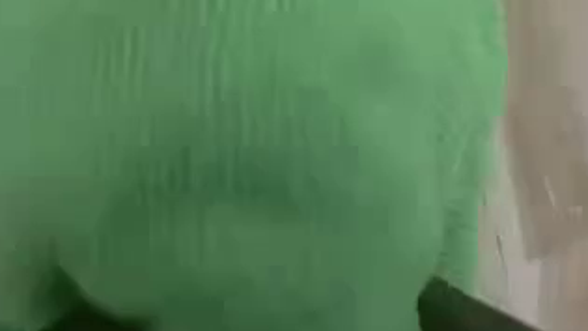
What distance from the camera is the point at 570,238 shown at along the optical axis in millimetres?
197

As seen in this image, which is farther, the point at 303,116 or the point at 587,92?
the point at 587,92

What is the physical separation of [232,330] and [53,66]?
0.045 metres

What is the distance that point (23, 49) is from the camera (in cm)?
8.1

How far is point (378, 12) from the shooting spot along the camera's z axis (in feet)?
0.287

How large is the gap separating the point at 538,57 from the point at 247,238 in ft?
0.410

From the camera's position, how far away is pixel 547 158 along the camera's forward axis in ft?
0.613

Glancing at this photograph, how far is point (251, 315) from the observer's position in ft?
0.279

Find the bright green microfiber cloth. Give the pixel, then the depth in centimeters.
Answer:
(210, 128), 8.0 centimeters

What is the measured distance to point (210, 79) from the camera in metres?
0.080

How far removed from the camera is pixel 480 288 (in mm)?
197

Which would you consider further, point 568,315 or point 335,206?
point 568,315

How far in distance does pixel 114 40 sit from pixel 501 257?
0.152 metres

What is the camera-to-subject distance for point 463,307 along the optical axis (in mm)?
90

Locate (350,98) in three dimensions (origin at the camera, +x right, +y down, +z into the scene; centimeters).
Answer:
(0.7, -0.9, 8.5)

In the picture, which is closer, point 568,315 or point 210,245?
point 210,245

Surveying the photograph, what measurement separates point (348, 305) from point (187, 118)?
3.5cm

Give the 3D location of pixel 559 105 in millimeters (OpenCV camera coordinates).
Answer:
(74, -17, 182)
